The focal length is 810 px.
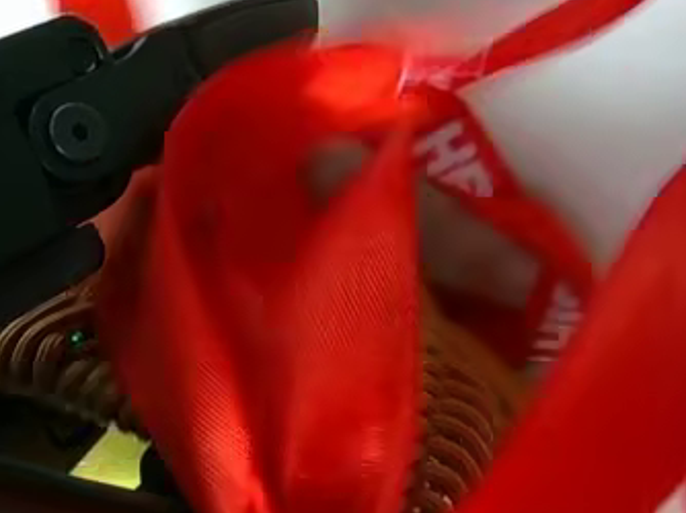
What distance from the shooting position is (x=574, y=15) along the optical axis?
0.135 metres

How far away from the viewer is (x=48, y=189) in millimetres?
90

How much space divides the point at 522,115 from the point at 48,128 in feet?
0.298

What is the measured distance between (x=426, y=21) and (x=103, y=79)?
2.71 inches

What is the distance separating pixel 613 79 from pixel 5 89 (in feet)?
0.324

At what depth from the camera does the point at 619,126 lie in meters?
0.146

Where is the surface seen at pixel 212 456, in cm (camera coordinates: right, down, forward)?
(-1.6, 2.4, 9.5)

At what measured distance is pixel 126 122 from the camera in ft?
0.313

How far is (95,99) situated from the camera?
0.302 ft

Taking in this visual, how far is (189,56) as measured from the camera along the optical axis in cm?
10.3

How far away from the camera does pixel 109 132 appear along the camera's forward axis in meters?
0.094

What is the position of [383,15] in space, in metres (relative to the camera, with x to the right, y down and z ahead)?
(0.007, -0.042, 0.146)

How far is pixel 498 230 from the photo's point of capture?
16.5cm

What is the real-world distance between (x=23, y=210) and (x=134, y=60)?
0.023 meters

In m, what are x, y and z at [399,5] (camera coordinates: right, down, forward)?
(0.009, -0.043, 0.144)

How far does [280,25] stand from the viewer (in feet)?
0.384
